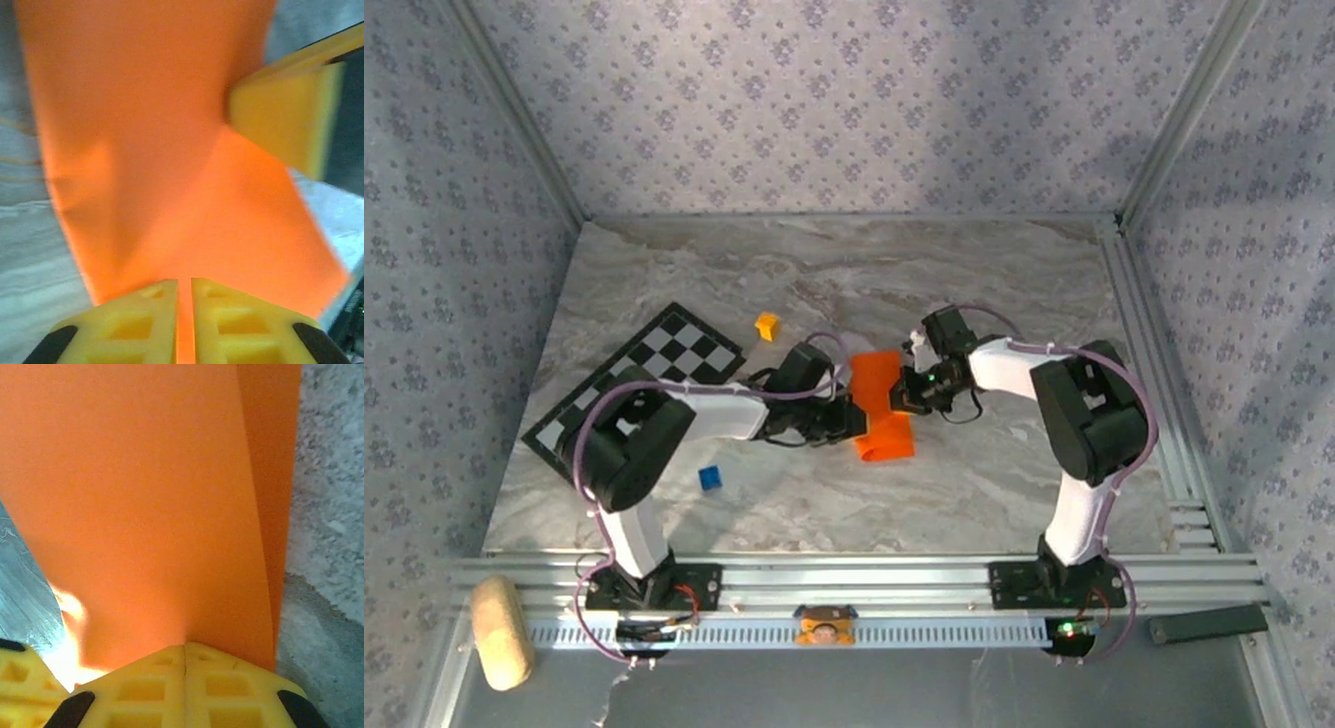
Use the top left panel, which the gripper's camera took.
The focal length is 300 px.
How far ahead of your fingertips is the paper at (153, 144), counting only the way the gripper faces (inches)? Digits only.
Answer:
0.7
